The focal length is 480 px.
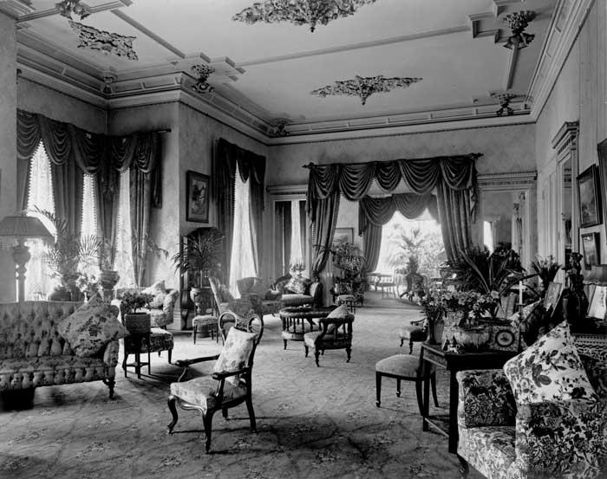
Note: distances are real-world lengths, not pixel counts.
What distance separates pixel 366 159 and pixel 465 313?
775 cm

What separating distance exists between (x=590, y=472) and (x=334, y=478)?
4.83 feet

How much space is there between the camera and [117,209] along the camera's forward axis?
8.70 meters

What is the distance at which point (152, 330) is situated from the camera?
5988mm

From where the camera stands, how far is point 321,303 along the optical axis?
1109cm

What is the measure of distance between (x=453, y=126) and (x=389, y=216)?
5681mm

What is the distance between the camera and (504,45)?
6.80 m

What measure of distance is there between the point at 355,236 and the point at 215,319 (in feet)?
29.8

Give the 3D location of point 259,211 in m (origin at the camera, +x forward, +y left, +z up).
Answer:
(11.22, 1.01, 0.64)

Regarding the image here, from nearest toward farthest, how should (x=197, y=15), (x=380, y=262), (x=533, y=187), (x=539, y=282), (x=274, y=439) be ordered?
(x=274, y=439)
(x=197, y=15)
(x=539, y=282)
(x=533, y=187)
(x=380, y=262)

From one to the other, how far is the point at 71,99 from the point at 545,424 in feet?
27.0

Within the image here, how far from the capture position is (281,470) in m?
3.20

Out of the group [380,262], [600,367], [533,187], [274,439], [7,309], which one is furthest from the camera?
[380,262]

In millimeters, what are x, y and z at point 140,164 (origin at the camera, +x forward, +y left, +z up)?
(8453, 2854, 1317)

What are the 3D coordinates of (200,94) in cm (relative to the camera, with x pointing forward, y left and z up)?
(878, 186, 263)

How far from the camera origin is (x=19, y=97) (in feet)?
22.9

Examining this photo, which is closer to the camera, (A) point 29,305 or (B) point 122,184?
(A) point 29,305

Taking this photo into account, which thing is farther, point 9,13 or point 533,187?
point 533,187

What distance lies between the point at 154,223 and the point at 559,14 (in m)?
6.83

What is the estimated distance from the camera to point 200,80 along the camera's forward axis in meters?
8.14

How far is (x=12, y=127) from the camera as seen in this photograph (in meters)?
5.56

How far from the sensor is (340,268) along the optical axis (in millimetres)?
15164

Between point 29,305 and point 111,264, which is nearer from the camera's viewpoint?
point 29,305
